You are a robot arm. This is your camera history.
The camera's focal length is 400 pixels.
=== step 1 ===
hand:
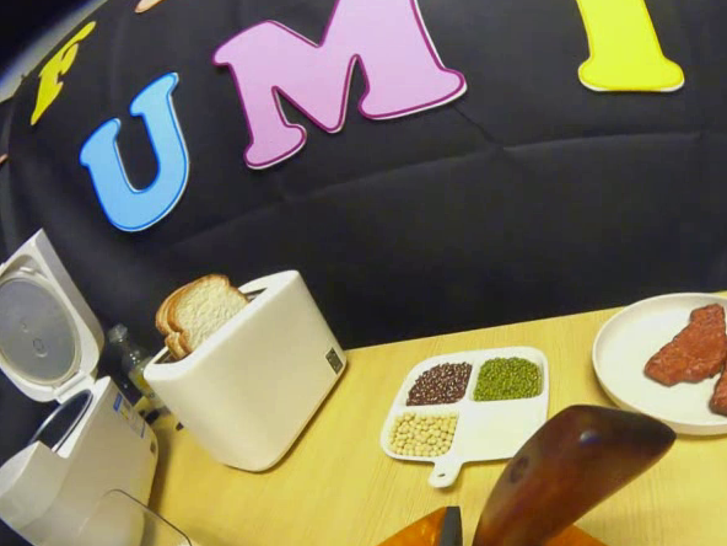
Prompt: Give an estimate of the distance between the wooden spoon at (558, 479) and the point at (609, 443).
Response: 14 mm

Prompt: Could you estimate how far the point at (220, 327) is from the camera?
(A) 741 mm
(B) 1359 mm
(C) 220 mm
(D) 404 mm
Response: D

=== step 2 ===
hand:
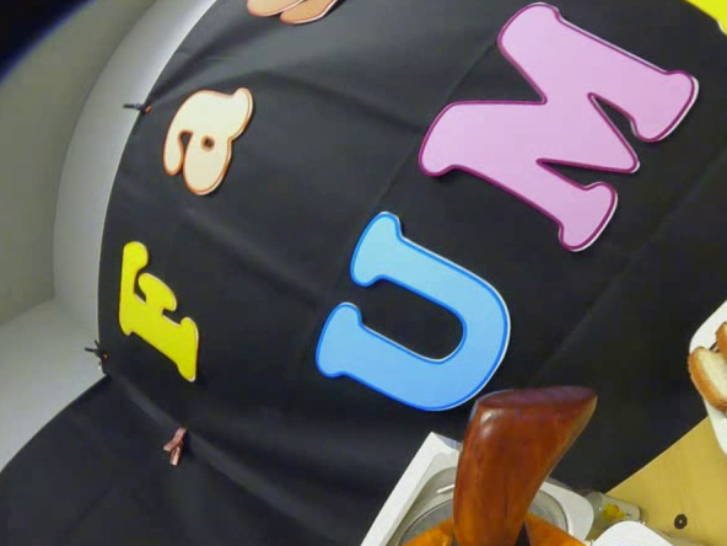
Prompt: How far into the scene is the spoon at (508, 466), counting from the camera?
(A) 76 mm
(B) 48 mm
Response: A

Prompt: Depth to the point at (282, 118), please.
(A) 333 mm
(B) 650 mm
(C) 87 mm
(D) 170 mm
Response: B

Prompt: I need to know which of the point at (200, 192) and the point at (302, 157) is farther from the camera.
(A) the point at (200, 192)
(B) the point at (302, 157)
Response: A

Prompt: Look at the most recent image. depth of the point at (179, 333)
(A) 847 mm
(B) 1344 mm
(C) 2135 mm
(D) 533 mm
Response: A

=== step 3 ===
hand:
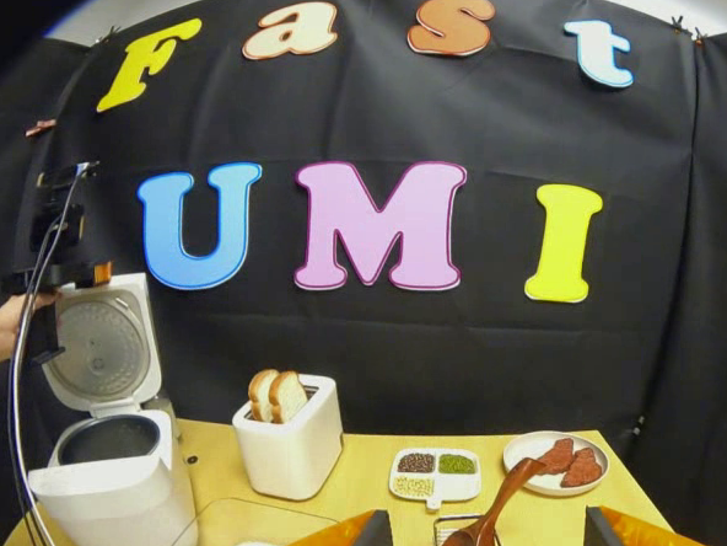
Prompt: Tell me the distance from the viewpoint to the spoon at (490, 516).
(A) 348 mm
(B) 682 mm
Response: A

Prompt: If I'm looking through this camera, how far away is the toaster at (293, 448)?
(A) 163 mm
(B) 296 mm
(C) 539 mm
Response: C

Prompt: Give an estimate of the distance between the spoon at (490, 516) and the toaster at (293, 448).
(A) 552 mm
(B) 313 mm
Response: B

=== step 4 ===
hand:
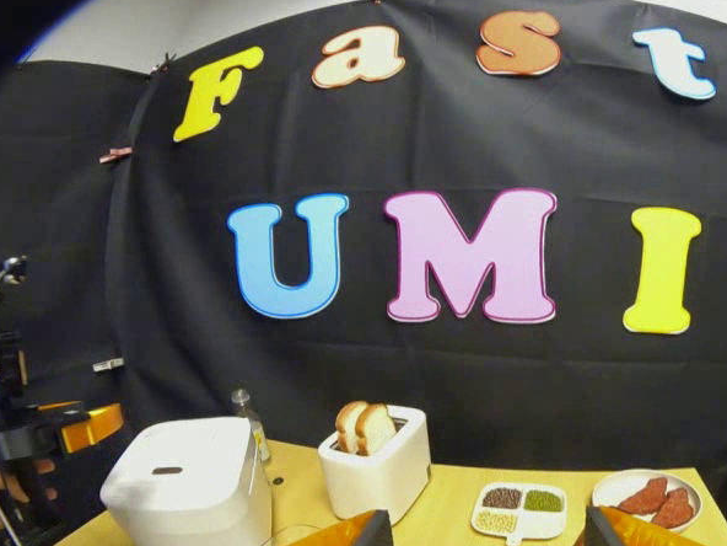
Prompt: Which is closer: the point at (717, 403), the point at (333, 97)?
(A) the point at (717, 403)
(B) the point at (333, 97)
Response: A

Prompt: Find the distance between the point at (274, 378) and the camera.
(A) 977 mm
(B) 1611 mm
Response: A

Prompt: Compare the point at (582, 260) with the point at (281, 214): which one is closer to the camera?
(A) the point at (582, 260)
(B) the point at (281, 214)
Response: A

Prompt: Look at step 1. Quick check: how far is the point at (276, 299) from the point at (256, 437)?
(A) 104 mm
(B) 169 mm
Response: B

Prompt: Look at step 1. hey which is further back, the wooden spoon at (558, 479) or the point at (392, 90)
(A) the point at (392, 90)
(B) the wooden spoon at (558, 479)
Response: A

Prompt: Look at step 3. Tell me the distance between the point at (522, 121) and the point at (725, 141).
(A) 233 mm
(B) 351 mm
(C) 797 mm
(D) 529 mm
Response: D

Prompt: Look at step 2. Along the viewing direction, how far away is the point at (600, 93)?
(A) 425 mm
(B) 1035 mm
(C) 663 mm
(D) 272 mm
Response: A

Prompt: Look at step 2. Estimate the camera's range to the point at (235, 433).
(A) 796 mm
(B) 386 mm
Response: A

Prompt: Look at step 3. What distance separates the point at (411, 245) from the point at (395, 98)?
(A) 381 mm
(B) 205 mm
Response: A

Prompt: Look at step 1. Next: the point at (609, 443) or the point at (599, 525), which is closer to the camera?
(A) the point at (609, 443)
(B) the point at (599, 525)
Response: A

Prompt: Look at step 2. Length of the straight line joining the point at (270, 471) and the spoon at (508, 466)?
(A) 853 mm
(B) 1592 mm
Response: A

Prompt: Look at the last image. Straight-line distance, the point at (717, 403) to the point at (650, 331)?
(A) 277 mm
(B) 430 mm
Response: A

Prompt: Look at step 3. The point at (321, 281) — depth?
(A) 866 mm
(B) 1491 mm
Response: A

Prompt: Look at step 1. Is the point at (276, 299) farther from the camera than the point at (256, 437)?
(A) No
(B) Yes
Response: B

